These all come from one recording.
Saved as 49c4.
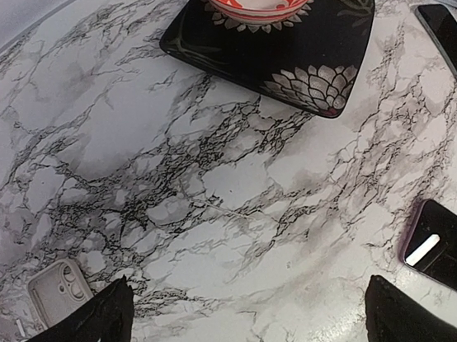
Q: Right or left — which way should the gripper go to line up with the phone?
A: right
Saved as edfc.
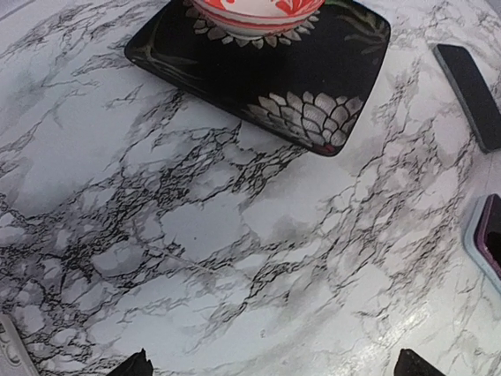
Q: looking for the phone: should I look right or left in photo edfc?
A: right
